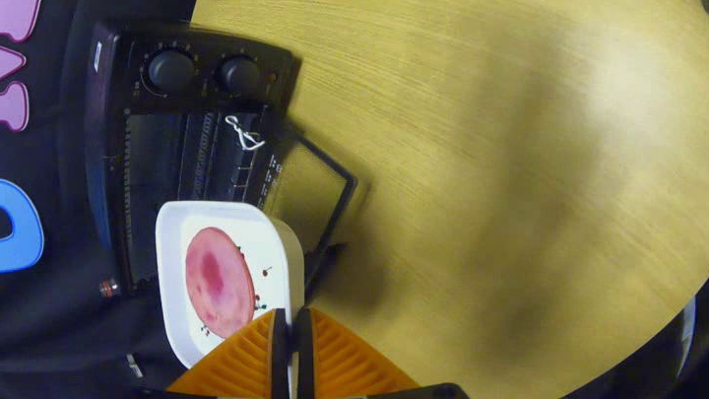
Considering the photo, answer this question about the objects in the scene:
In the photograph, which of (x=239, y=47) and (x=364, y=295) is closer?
(x=239, y=47)

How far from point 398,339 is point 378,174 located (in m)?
0.21

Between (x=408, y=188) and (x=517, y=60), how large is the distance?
0.509ft

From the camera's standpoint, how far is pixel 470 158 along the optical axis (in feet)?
0.78

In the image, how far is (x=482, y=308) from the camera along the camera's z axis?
0.855 ft

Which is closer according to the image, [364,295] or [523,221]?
[523,221]

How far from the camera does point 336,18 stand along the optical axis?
26.1 centimetres

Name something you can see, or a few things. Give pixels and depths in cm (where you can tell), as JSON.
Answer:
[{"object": "black toaster oven", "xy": [190, 74]}, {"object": "white square plate", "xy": [180, 249]}, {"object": "light wooden table", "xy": [496, 110], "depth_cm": 21.6}]

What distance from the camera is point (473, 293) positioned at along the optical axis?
264 mm

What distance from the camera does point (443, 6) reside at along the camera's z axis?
207mm

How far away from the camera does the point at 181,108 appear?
0.22 metres

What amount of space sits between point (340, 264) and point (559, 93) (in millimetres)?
285

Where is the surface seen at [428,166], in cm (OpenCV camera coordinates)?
(6.3, -3.0, 26.0)

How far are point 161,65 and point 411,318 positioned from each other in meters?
0.35

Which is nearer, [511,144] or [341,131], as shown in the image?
[511,144]

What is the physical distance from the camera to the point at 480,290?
25.9 centimetres

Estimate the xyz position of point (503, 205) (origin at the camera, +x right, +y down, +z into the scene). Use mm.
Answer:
(119, 7, 232)

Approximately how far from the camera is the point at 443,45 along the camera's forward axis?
221 millimetres
